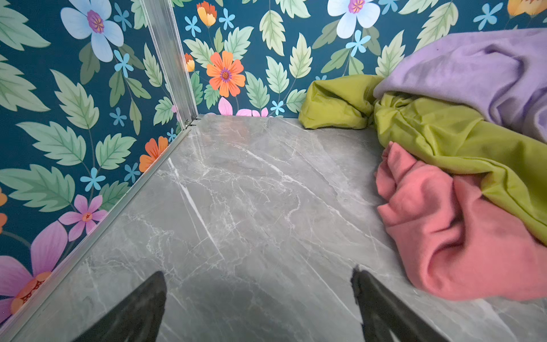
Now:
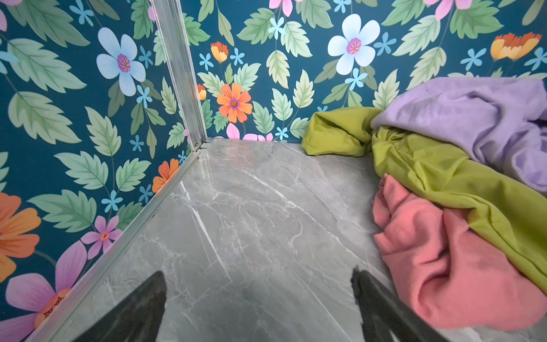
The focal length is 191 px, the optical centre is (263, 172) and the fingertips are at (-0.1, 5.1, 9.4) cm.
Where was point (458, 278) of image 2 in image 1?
[473, 246]
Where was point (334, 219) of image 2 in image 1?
[334, 192]
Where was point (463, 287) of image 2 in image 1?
[479, 256]
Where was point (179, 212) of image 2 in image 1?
[167, 189]
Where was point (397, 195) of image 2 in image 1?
[403, 163]
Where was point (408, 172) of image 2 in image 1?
[416, 137]
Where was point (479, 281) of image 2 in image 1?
[497, 249]
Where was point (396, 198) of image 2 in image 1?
[402, 166]
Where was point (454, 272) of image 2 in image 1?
[469, 240]
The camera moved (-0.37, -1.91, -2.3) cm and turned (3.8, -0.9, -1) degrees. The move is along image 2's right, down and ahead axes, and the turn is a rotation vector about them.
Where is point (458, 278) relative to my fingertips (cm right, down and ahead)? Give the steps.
Same point in image 1: (473, 246)
Lens distortion: small
Corrected for the turn = (473, 246) rotated by (-3.8, 0.9, 1) degrees = (485, 266)
Shift in x = 485 - 458 = 27 px
Pixels from centre = 485 - 263 = 222 px
Depth = (focal length * move right - pixels from centre * move ahead) / shift = (191 * (-0.37) - 222 * (-2.3)) / 27 = (-70.67 - (-510.6)) / 27 = 439.93 / 27 = 16.3 cm
Right of the camera ~ 16.7 cm
Down from the camera ~ 8.4 cm
Offset = (right, down, depth) - fingertips = (16.7, 8.4, 16.3) - (-0.1, 5.1, 9.4) = (16.8, 3.3, 6.9) cm
Is that point where the fingertips would close? no
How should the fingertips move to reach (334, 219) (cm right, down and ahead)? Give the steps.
Same point in image 1: (334, 192)
Lens distortion: small, but non-square pixels can throw off triangulation
Depth ~ 27.3 cm
Right of the camera ~ 10.1 cm
Down from the camera ~ 6.2 cm
Offset = (right, down, depth) - fingertips = (10.1, 6.2, 27.3) - (-0.1, 5.1, 9.4) = (10.2, 1.1, 17.9) cm
Is that point where the fingertips would close? no
